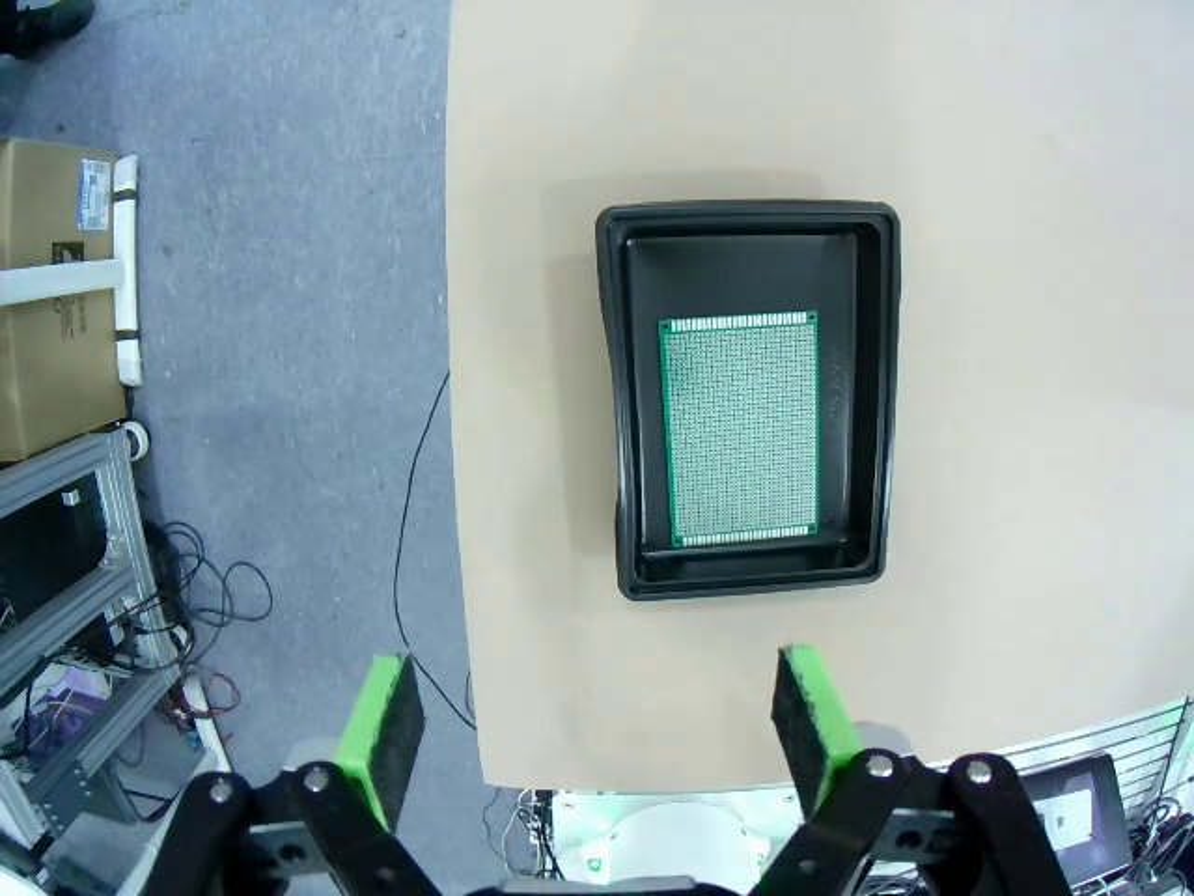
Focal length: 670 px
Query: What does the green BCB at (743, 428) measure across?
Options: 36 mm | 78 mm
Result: 78 mm
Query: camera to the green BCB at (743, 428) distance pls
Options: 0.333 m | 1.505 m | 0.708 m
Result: 0.333 m
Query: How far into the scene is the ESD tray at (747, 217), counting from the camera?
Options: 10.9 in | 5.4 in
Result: 10.9 in
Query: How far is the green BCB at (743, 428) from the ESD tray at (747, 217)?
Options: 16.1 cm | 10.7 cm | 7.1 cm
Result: 10.7 cm
